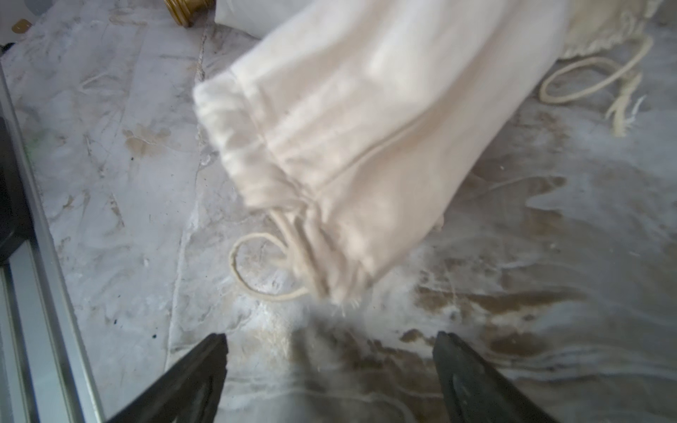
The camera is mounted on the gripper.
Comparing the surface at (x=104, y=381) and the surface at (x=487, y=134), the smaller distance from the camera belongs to the surface at (x=487, y=134).
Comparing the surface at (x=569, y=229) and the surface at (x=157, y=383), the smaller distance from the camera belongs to the surface at (x=157, y=383).
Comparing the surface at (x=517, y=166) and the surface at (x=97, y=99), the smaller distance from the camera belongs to the surface at (x=517, y=166).
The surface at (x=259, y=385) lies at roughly 12.2 centimetres from the camera.
